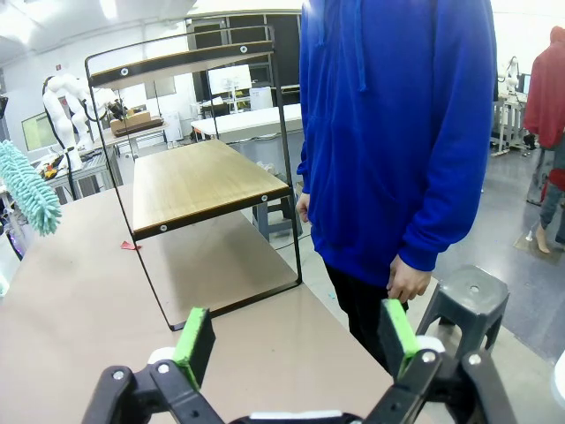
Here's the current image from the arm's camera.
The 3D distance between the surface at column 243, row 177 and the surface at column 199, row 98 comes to 667.7 cm.
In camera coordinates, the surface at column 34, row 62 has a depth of 408.7 cm.
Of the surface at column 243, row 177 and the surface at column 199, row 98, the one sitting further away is the surface at column 199, row 98.
